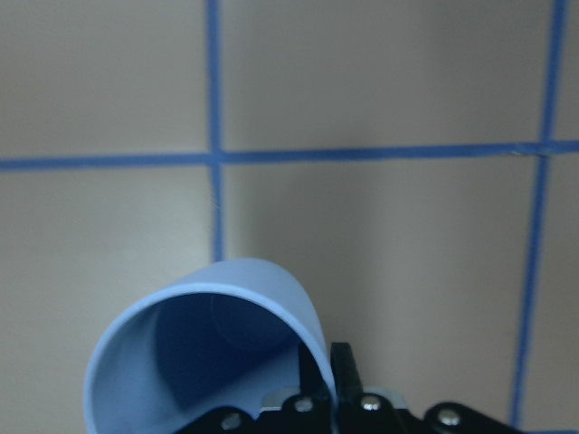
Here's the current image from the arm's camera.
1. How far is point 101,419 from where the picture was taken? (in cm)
About 14.3 cm.
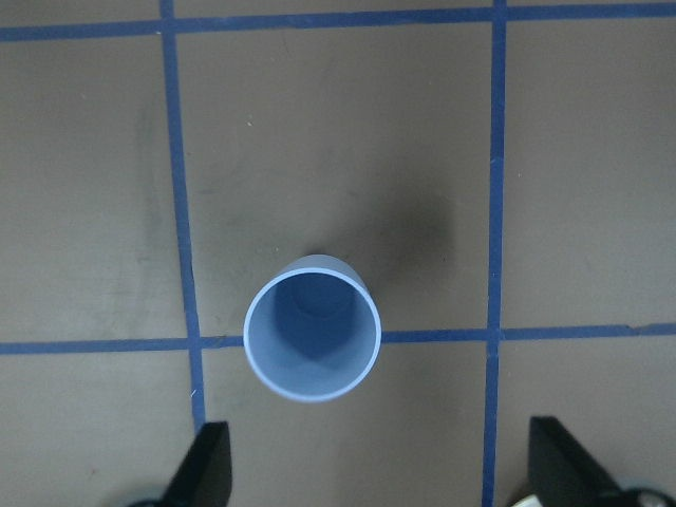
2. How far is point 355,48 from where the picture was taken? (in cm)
About 34.9 cm.
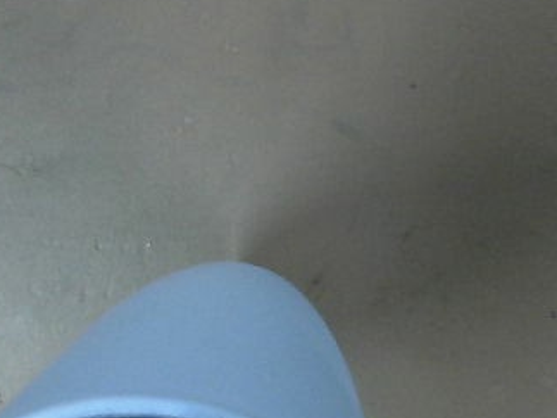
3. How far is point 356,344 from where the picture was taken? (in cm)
About 25.1 cm.
